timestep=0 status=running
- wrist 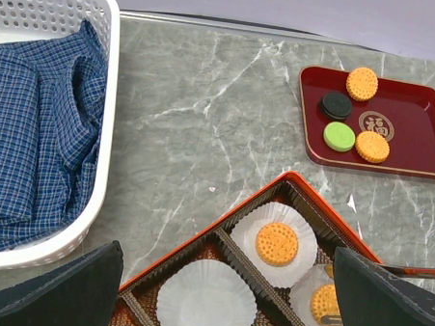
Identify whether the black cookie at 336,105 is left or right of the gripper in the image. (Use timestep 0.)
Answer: right
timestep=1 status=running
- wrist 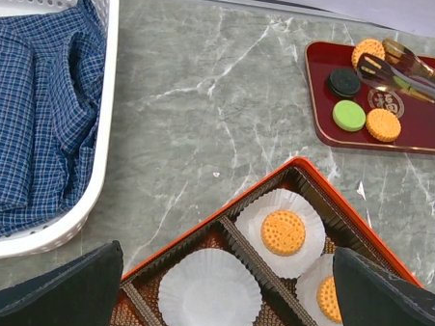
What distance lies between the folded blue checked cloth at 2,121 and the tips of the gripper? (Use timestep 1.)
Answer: 306 millimetres
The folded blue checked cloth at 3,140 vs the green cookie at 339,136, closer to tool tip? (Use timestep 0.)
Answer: the folded blue checked cloth
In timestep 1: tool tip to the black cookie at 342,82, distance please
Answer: 427 millimetres
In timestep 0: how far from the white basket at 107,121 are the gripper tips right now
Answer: 255 millimetres
